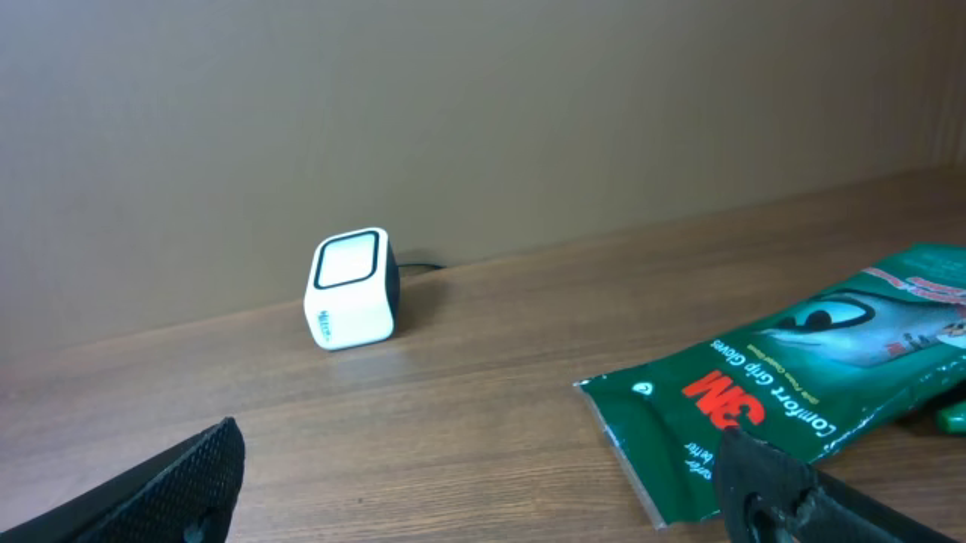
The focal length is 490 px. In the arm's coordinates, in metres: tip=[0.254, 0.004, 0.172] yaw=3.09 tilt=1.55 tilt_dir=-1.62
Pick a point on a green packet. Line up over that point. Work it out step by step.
Green packet: at (826, 368)
Spot straight below the gripper: below the picture
Gap right in the picture ≈ 0.184 m
Gap up in the picture ≈ 0.176 m
Picture right, in the arm's axes = (cos(yaw), sin(yaw)) = (cos(3.09), sin(3.09)) = (-0.999, 0.052)
Picture up, in the arm's axes = (-sin(yaw), cos(yaw)) = (-0.052, -0.999)
Move = gap right × picture right + gap up × picture up = 0.184 × (-0.999, 0.052) + 0.176 × (-0.052, -0.999) = (-0.193, -0.166) m
Target = tip + move = (0.254, 0.004) + (-0.193, -0.166) = (0.061, -0.162) m
Distance to move = √((-0.193)² + (-0.166)²) = 0.255 m
Lined up already (within 0.02 m)? 0.255 ≥ 0.02, so no
